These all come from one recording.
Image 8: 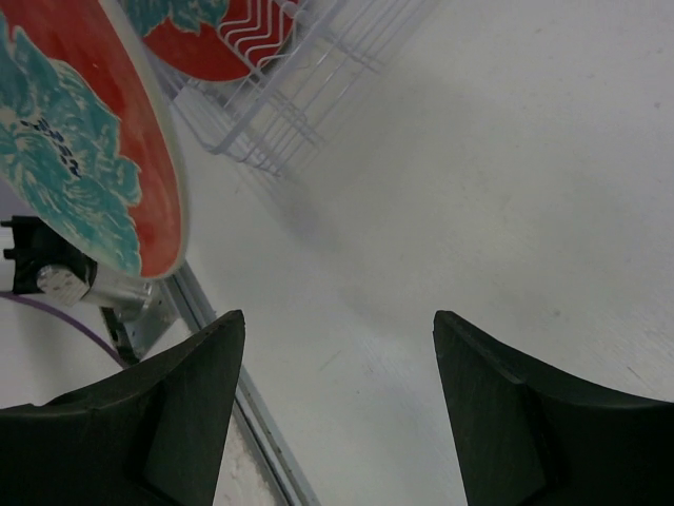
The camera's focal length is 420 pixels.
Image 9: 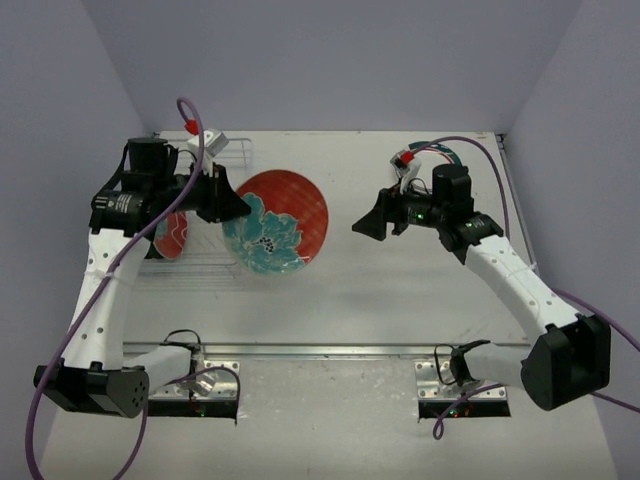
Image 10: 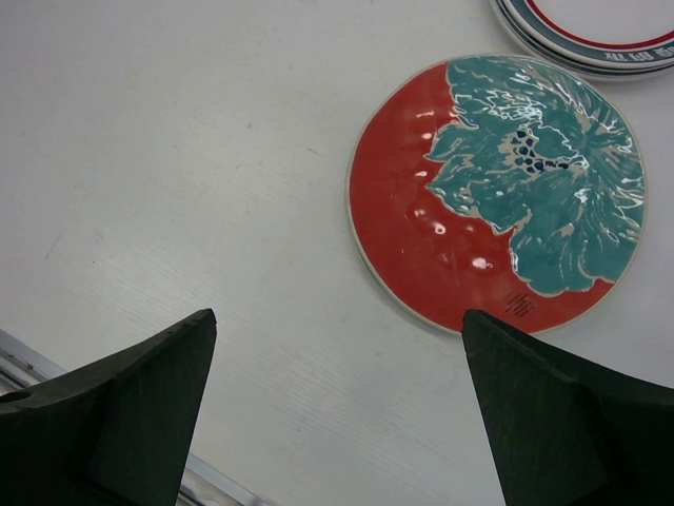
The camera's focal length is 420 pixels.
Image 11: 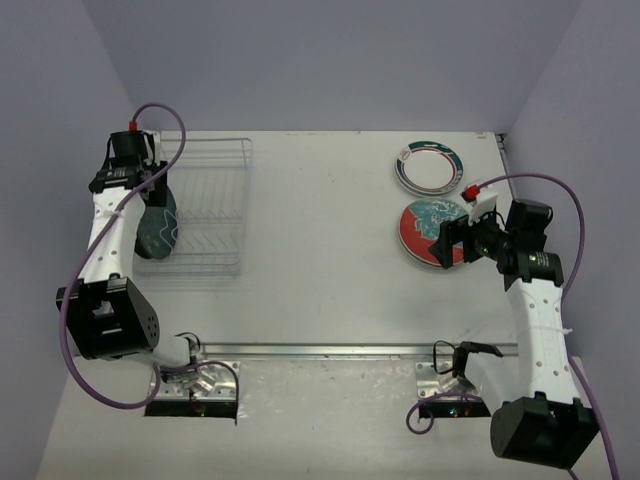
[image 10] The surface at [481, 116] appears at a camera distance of 317 mm.
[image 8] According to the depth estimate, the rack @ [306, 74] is 533 mm from the camera.
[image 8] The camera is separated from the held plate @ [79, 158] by 235 mm.
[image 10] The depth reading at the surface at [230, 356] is 343 mm.
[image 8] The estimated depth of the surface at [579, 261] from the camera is 323 mm.
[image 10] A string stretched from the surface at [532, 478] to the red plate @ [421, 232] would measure 226 mm.
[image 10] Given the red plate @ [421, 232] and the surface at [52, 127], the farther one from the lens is the surface at [52, 127].
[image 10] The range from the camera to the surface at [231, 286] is 350 mm.
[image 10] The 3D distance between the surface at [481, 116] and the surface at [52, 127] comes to 387 mm.
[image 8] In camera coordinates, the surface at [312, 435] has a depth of 395 mm.
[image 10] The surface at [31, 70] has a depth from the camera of 396 mm.
